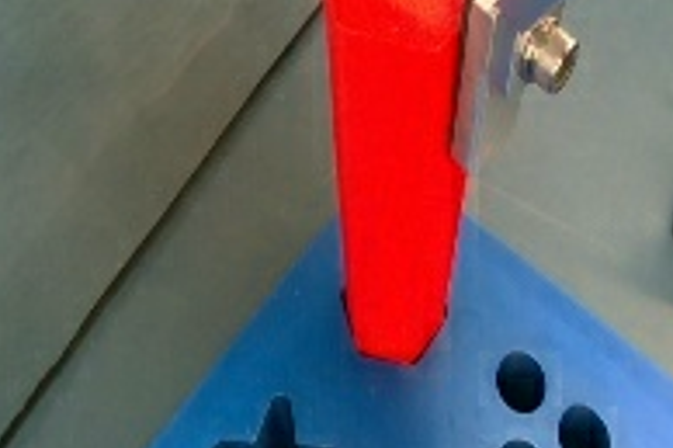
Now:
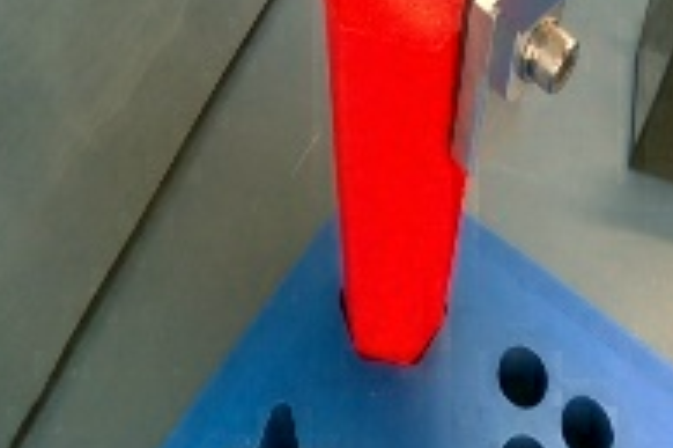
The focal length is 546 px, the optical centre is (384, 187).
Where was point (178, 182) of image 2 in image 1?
[212, 173]
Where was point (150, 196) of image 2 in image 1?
[184, 182]
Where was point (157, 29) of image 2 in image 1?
[207, 21]
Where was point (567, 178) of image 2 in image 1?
[604, 235]
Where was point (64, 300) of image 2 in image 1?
[90, 271]
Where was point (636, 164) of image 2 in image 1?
out of view
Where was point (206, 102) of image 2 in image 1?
[247, 98]
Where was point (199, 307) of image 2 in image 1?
[218, 301]
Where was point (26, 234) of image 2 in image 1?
[61, 201]
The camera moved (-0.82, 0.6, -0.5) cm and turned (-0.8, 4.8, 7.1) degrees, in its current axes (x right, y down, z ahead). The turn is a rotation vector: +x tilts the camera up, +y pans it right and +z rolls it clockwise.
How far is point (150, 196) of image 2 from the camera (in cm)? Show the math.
Match in image 1: (184, 182)
Lens distortion: small
With the camera's turn undone = (184, 182) rotated by (0.8, -4.8, -7.1) degrees = (131, 203)
Disparity in x = 131 - 150 = -19 px
Pixels from centre = 131 - 384 = -253 px
Depth = (focal length * move right - pixels from centre * move ahead) / disparity = (546 * (-0.82) - (-253) * (-0.5)) / (-19) = (-447.72 - 126.5) / (-19) = -574.22 / (-19) = 30.2 cm
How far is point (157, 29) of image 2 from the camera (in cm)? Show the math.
Match in image 1: (207, 21)
Lens distortion: small, but non-square pixels can throw off triangulation
Estimated depth: about 31.7 cm
